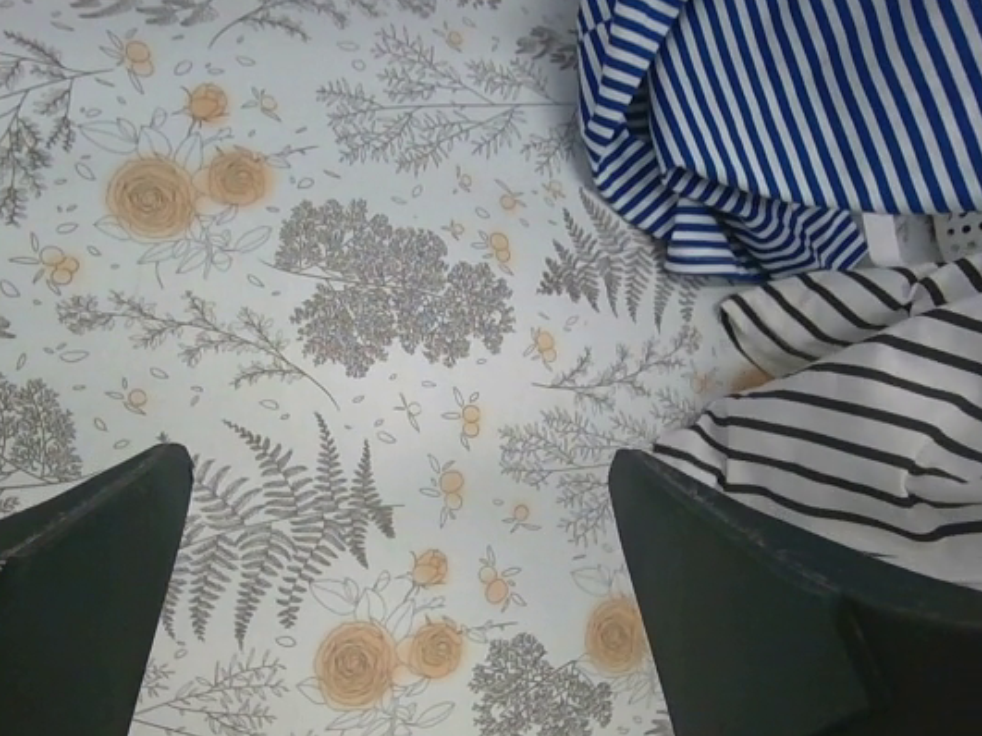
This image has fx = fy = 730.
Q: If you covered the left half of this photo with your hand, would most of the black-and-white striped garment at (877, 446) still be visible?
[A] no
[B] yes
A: [B] yes
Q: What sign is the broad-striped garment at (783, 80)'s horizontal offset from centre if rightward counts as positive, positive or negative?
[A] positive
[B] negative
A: [A] positive
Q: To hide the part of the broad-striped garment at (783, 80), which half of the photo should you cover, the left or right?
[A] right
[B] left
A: [A] right
